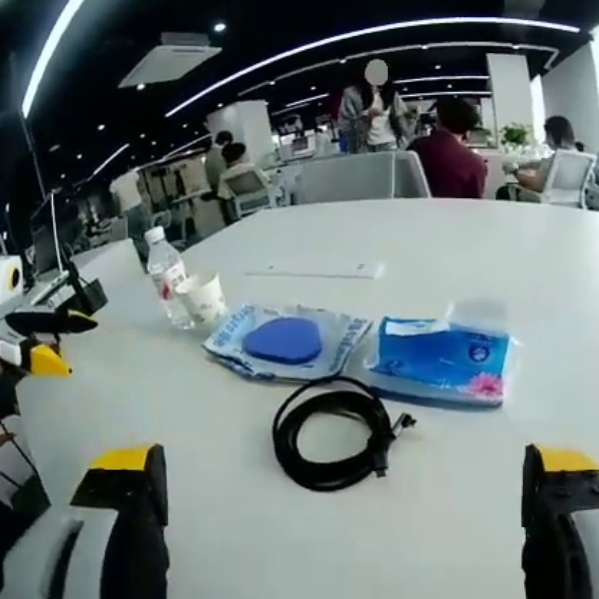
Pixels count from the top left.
To move the blue tissue pack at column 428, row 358 off the picture by the shortest route, should it be slid right or left?
A: left
B: right

B

If you sort the blue tissue pack and the paper cup by negative x ascending, which is at index 0, the paper cup or the blue tissue pack?
A: the paper cup
B: the blue tissue pack

B

Which side edge of the image, left or right, would the paper cup reach if pushed sideways along the longest route out?
A: left
B: right

B

